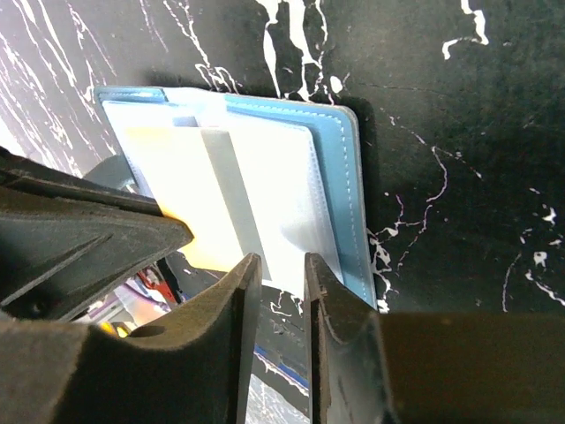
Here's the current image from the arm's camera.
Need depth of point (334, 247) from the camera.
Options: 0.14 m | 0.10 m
0.14 m
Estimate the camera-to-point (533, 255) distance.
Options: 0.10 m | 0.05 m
0.10 m
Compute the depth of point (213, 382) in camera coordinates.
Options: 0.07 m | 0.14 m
0.07 m
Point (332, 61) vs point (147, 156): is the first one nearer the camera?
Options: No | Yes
Yes
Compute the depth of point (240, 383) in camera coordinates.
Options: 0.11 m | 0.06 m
0.11 m
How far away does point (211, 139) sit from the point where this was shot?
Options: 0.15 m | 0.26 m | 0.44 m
0.15 m
